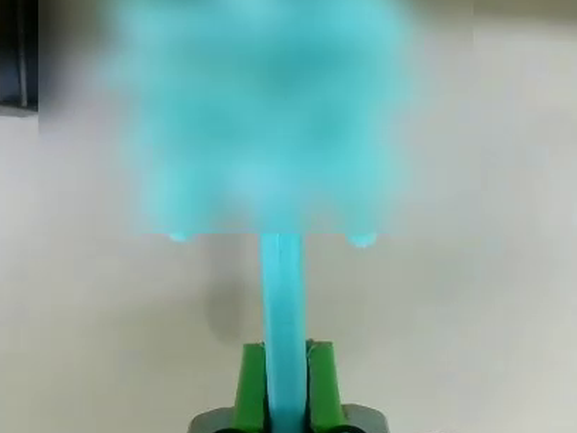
Q1. What's farther from the viewpoint: the spot at (276, 91) or the spot at (166, 276)?
A1. The spot at (166, 276).

Q2. I want the one farther from the camera, the spot at (38, 163) or the spot at (275, 136).
A2. The spot at (38, 163).

Q3. How far back from the lens is the spot at (340, 92)?
A3. 9.9 cm.

Q4. Depth reading at the spot at (30, 309)?
A4. 19.9 cm.

Q5. What's the depth to the spot at (361, 399)?
A5. 21.9 cm.

Q6. How far apart, point to point, are the spot at (275, 136) and the spot at (361, 399)?
A6. 16.0 cm.

Q7. Tell me how far it is between the spot at (30, 309) and the spot at (276, 91).
A7. 16.2 cm.

